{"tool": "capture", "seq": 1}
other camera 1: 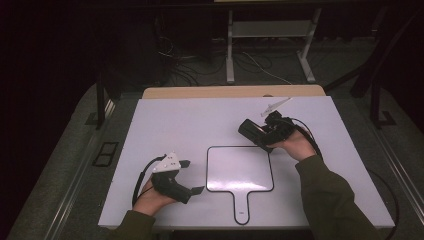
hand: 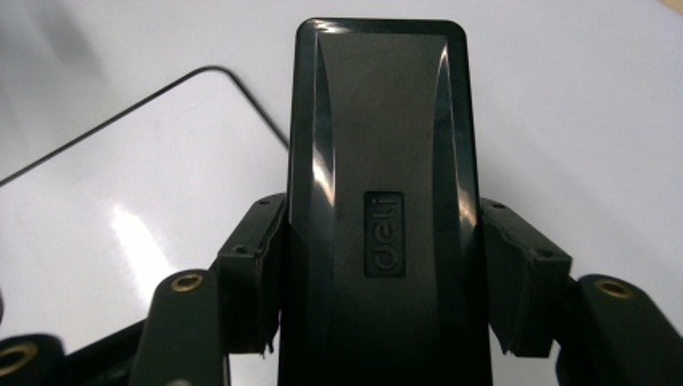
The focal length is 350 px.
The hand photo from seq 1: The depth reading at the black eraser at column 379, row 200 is 3 in.
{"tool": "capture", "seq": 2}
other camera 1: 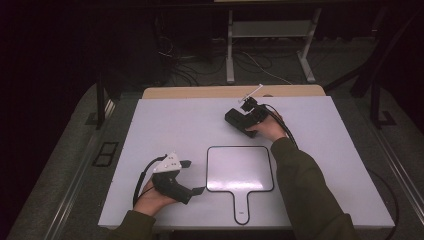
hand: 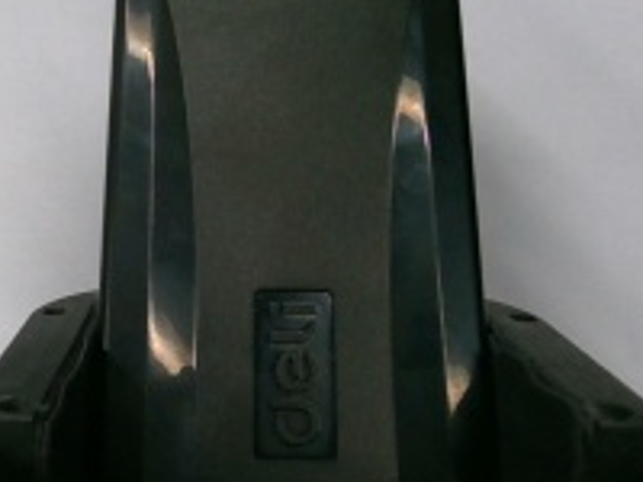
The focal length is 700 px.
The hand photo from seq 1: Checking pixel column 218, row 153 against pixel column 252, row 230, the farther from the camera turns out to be pixel column 218, row 153.
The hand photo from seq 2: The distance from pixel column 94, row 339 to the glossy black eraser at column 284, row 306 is 1 in.
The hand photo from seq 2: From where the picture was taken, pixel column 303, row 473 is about 3 in away.
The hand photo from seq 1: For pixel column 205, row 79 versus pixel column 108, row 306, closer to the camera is pixel column 108, row 306.
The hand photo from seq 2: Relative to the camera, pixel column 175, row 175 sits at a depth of 3 in.
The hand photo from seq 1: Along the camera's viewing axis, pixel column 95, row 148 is 8 in out.
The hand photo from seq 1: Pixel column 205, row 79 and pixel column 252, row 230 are 7 in apart.
